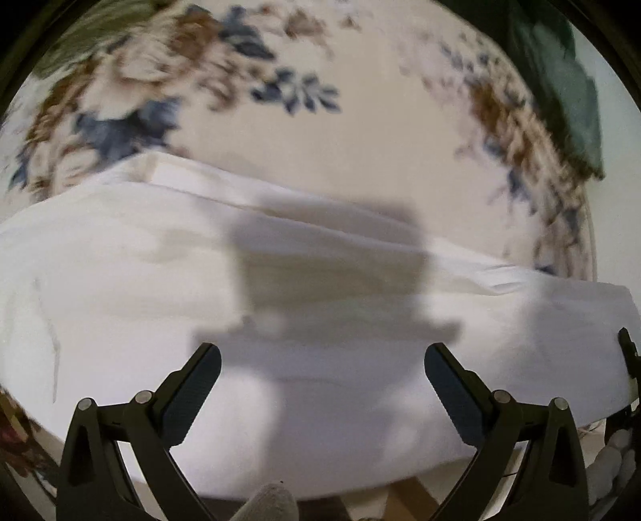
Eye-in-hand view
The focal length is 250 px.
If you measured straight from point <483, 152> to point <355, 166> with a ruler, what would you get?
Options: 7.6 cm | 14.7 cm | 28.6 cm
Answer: 14.7 cm
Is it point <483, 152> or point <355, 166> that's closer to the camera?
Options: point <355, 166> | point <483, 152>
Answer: point <355, 166>
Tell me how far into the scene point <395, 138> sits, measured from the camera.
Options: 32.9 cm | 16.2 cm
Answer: 16.2 cm
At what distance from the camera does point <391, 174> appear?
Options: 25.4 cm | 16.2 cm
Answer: 16.2 cm
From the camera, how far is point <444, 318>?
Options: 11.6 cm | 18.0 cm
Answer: 18.0 cm
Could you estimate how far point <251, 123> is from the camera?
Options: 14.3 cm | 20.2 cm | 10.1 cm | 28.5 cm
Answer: 14.3 cm
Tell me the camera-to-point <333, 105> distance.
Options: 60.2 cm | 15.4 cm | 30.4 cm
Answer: 15.4 cm
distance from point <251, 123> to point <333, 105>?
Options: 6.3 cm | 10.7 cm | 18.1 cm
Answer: 6.3 cm
